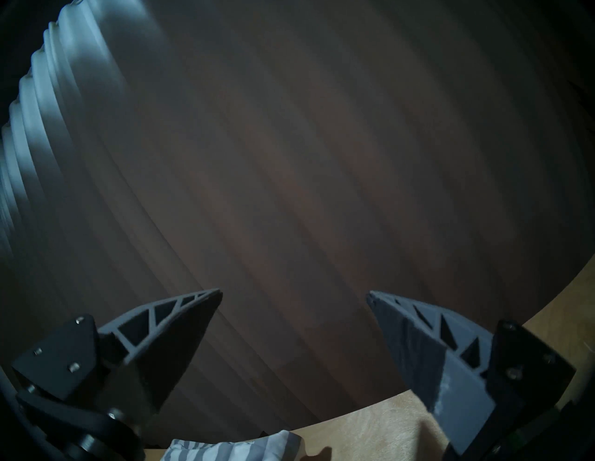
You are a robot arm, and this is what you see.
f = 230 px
Question: Can you measure the spot at (469, 113) to the spot at (458, 185)?
(A) 0.204 meters
(B) 0.108 meters
Answer: (A) 0.204 meters

Question: Checking: how far is the spot at (269, 17) from my camera right now?
(A) 0.394 meters
(B) 0.186 meters
(C) 0.574 meters
(D) 0.271 meters
Answer: (C) 0.574 meters

Question: the depth at the spot at (241, 34)?
(A) 0.139 meters
(B) 1.250 meters
(C) 0.600 meters
(D) 0.288 meters
Answer: (C) 0.600 meters

Question: Determine whether the spot at (458, 185) is positioned at a distance of less than 1 meter from the camera.
(A) Yes
(B) No
Answer: (A) Yes

Question: Range to the spot at (124, 269)?
(A) 0.894 meters
(B) 1.491 meters
Answer: (A) 0.894 meters

Question: which is nearer, the spot at (469, 113) or the spot at (197, 277)
(A) the spot at (469, 113)
(B) the spot at (197, 277)
Answer: (A) the spot at (469, 113)

